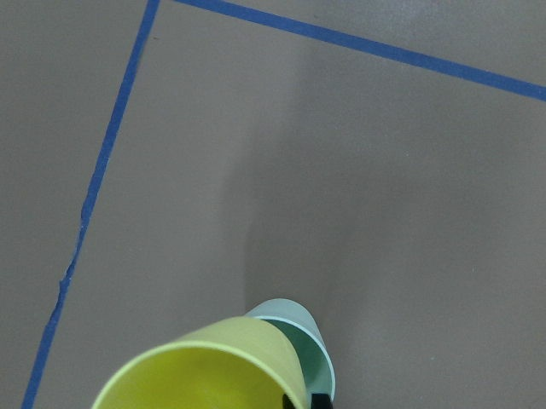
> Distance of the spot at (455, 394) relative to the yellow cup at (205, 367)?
around 20.9 centimeters
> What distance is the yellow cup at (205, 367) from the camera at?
around 20.3 centimeters
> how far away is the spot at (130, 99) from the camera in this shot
around 32.7 centimeters
